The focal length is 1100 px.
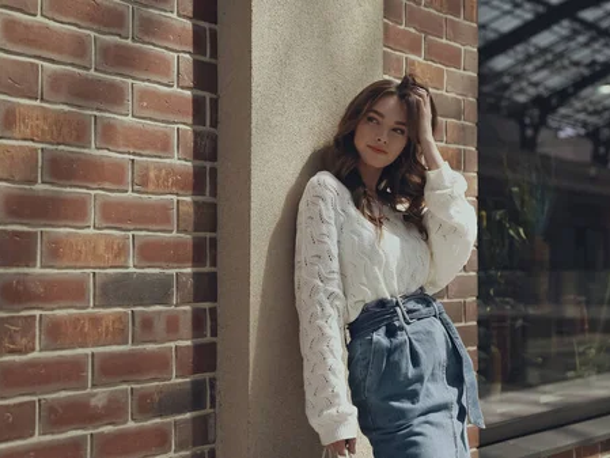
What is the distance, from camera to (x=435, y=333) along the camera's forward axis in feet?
10.2

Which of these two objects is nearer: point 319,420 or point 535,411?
point 319,420

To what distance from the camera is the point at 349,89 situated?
3.41 m

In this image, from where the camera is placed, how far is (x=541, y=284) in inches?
199

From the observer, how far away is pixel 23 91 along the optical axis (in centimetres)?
247

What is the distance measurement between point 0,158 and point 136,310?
570 millimetres

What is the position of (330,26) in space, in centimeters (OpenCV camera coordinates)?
(8, -62, 334)

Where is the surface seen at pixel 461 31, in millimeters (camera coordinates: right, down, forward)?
(579, -731, 4056)

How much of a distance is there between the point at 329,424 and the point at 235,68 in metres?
1.01

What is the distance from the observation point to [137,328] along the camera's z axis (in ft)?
9.11

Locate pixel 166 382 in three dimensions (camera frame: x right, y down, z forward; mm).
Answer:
(-363, 402, 2874)

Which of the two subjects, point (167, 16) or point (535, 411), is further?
point (535, 411)

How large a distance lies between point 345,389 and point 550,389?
2.41 metres

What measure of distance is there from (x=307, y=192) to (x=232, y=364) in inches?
20.7

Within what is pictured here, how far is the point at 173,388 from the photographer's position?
9.50 ft

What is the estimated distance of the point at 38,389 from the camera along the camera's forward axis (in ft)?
8.19

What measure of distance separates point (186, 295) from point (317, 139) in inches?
26.3

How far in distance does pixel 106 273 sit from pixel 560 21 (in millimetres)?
3353

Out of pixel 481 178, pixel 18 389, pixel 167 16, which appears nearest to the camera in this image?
pixel 18 389

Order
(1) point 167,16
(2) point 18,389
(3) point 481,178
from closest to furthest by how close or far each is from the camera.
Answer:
(2) point 18,389, (1) point 167,16, (3) point 481,178

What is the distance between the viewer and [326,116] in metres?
3.32

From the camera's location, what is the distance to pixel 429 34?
3884 millimetres
